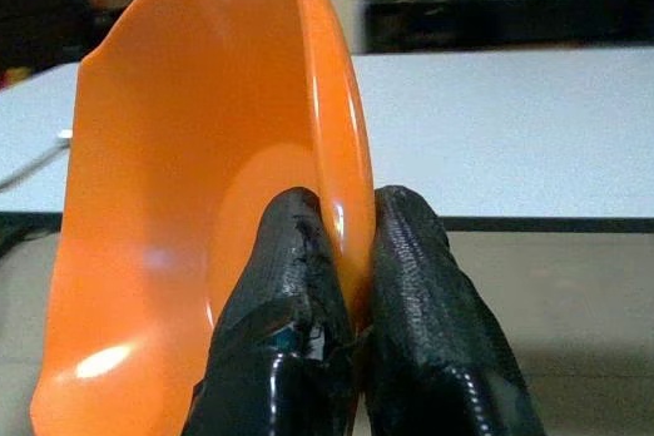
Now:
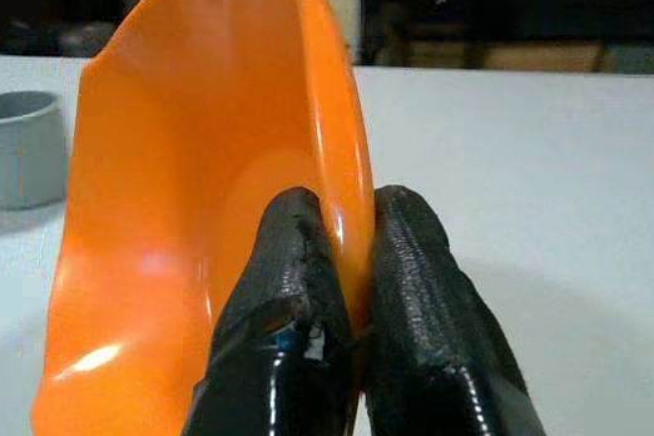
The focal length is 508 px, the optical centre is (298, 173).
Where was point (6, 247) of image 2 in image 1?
hidden
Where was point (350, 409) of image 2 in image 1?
on the gripper
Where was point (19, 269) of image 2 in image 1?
hidden
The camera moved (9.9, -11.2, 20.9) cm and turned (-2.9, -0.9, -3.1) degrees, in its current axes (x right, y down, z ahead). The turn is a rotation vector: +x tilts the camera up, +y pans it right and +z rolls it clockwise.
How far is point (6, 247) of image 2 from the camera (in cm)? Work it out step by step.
In image 1: hidden, so can't triangulate
Depth ~ 38.3 cm
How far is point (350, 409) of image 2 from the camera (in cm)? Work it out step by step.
In image 1: it moves with the camera, so can't triangulate
Depth ~ 6.8 cm
